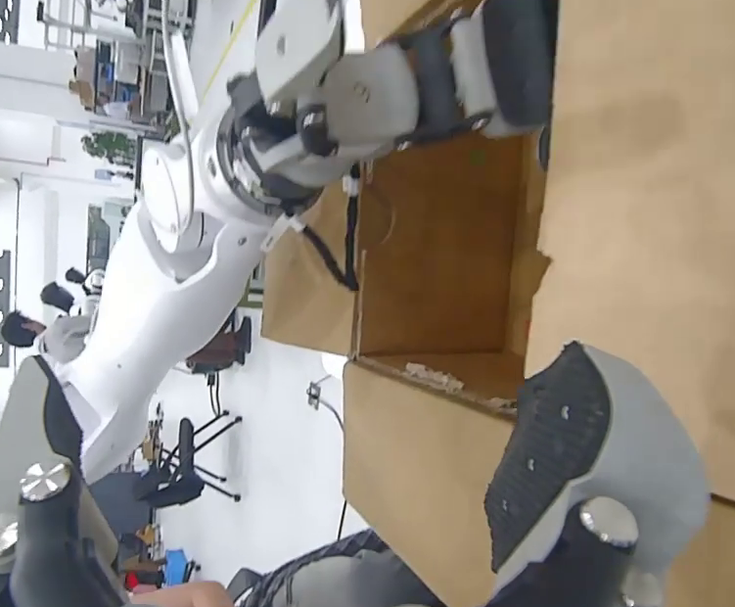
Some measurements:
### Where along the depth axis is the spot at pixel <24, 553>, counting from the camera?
2.4 in

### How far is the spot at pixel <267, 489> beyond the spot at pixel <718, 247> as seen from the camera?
98.9 in

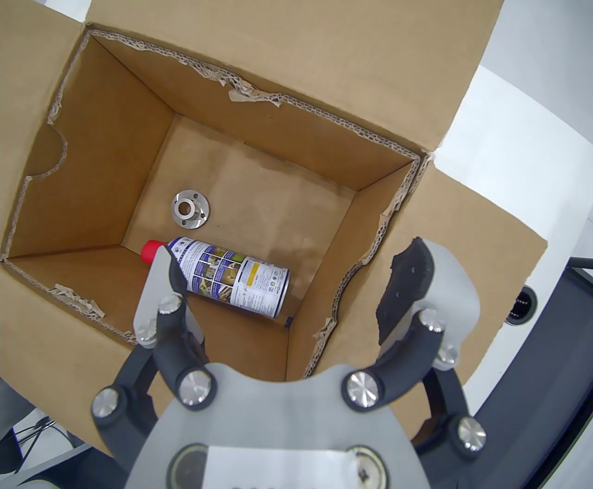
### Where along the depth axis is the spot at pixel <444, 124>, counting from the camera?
5.7 in

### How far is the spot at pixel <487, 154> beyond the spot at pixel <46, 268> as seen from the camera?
3.7 in

